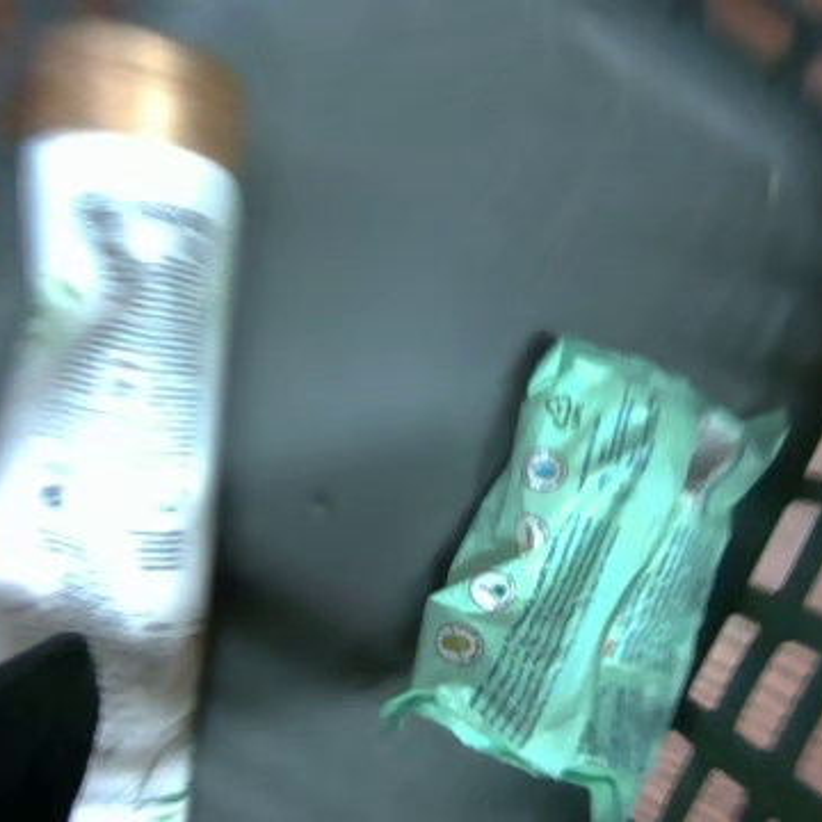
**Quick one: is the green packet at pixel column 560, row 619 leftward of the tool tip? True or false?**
false

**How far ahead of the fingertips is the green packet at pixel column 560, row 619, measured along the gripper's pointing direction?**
0.07 m.

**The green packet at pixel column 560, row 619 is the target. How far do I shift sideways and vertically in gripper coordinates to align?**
Right by 0.03 m, then down by 0.06 m.

